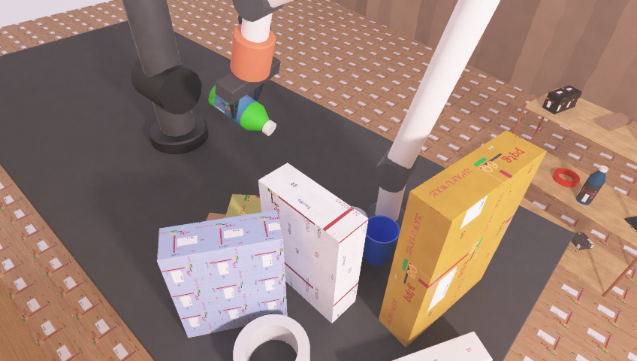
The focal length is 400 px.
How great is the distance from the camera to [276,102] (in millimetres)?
1164

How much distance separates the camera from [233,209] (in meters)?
0.732

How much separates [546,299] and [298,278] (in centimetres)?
154.8

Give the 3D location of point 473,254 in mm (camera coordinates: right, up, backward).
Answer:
(227, -108, -584)

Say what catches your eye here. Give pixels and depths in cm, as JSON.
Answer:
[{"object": "bottle", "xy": [246, 113], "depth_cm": 79.8}, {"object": "box", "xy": [454, 232], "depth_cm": 46.0}, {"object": "cup", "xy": [381, 233], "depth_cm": 75.5}]

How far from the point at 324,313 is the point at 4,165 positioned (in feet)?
2.720

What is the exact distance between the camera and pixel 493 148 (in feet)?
1.744

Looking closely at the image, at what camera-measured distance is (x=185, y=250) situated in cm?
51.2

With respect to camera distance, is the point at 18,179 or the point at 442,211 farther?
the point at 18,179

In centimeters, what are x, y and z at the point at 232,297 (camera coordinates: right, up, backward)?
(-12.7, -17.2, -58.9)

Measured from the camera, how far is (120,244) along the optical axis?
768 mm

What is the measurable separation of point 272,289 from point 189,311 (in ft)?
0.407

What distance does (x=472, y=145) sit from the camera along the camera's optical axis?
101.95 inches

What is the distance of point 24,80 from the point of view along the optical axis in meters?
1.223

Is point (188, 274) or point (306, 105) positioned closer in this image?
point (188, 274)

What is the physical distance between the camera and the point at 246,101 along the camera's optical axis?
80.6 cm

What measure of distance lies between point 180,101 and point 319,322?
57.2cm

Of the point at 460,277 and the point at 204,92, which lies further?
the point at 204,92
